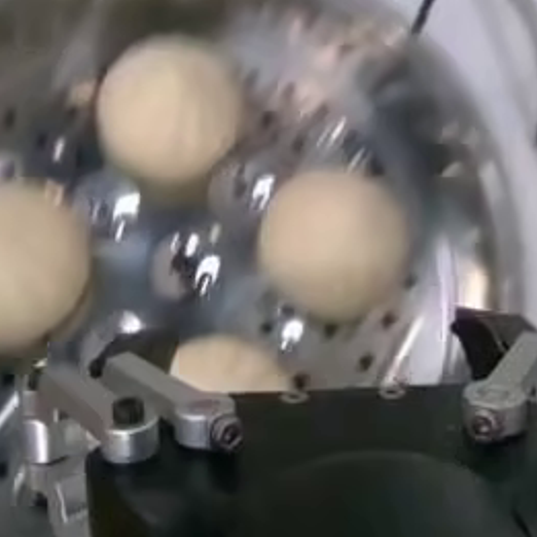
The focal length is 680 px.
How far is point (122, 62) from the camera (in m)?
0.345
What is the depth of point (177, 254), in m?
0.346
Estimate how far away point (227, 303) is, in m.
0.339
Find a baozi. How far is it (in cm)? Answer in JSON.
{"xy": [165, 110], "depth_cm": 33.1}
